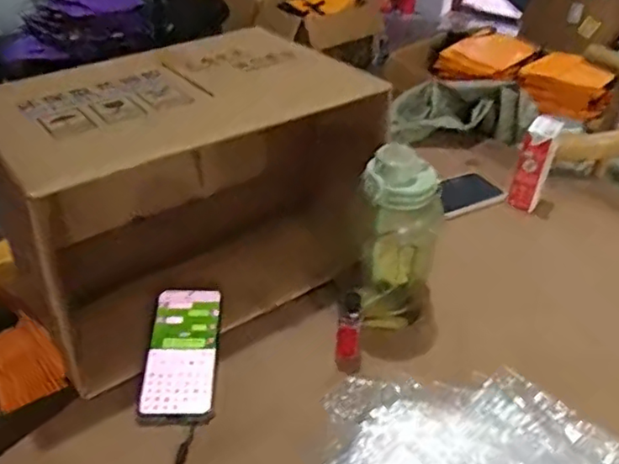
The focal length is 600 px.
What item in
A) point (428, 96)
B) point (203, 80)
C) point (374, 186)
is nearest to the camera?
point (374, 186)

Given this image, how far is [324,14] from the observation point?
8.608 ft

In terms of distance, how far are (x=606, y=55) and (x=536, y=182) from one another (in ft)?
1.890

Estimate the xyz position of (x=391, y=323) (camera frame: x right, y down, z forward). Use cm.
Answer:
(9.6, 10.7, 70.1)

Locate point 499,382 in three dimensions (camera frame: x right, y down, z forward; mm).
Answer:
(201, 158, 633)

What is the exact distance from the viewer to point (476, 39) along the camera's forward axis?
2.602m

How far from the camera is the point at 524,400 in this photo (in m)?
0.618

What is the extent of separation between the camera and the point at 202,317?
0.679 m

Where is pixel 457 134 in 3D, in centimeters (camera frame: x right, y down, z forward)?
(27.4, -17.9, 110.7)

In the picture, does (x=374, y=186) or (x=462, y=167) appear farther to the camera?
(x=462, y=167)

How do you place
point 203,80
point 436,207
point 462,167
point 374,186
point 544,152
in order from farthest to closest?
point 462,167 > point 544,152 > point 203,80 > point 436,207 > point 374,186

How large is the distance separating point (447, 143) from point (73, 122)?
0.692 meters

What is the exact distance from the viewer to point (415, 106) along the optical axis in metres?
1.169

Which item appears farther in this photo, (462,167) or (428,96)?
(428,96)

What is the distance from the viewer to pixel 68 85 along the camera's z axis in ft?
2.113

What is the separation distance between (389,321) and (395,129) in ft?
1.576

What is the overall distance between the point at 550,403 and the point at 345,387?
0.210 metres

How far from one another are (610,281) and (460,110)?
1.505 ft

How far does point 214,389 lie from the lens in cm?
63.1

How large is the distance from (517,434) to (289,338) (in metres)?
0.263

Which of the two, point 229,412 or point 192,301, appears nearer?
point 229,412

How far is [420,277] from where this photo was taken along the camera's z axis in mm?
705

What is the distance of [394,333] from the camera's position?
698mm
